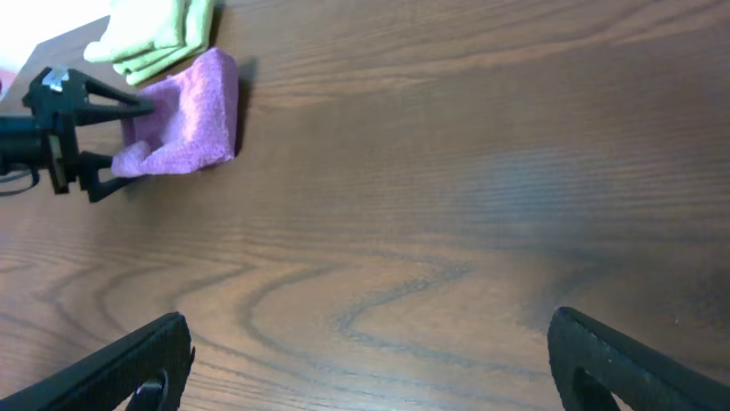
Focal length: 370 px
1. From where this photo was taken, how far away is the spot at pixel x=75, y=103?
~342 millimeters
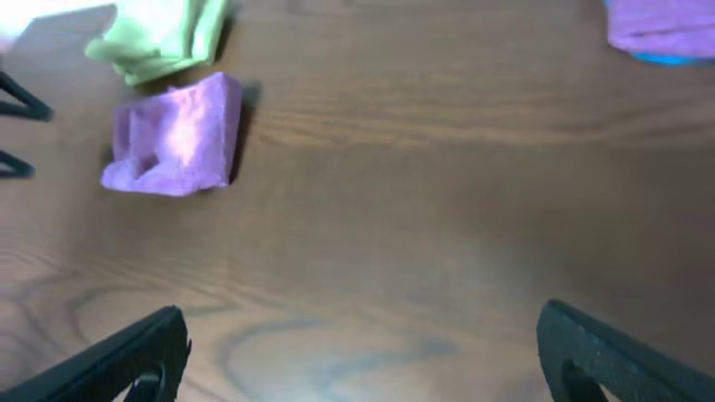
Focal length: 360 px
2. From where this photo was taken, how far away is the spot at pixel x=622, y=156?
~293 millimeters
